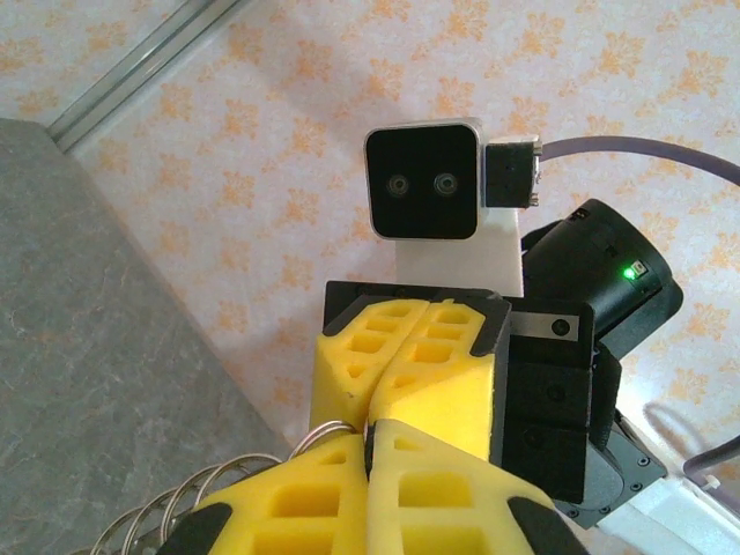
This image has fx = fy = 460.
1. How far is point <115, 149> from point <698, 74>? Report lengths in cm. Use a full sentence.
Point <698, 74> lies at a distance from point <115, 149> of about 76.1 cm.
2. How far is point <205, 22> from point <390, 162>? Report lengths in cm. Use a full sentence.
Point <390, 162> lies at a distance from point <205, 22> of about 53.3 cm.
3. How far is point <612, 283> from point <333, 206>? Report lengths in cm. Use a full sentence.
Point <333, 206> lies at a distance from point <612, 283> of about 45.2 cm.
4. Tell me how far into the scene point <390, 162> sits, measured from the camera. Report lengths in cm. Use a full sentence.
Relative to the camera, point <390, 162> sits at a depth of 16.7 cm.
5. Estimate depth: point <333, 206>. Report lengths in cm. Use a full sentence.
Point <333, 206> lies at roughly 62.5 cm from the camera.
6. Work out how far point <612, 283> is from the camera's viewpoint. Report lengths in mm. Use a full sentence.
Point <612, 283> is at a depth of 215 mm.
